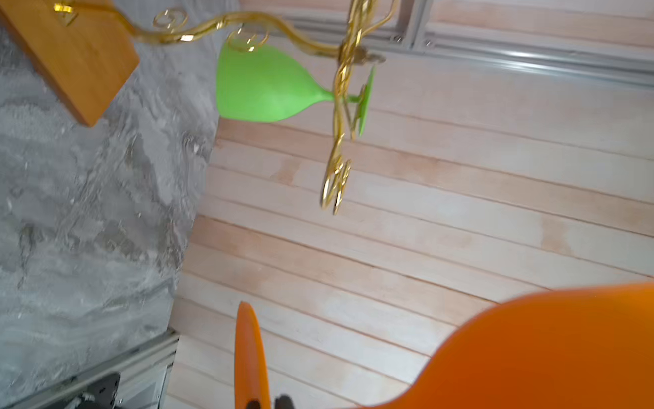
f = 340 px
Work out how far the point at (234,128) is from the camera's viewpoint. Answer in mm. 816 mm
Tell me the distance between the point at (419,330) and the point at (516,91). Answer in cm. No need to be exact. 50 cm
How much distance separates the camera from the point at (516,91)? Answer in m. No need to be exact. 0.77 m
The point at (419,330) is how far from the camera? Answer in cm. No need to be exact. 75 cm
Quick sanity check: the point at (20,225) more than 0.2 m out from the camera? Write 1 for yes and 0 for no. 1
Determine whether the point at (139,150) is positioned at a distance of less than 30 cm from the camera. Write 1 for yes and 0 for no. 0
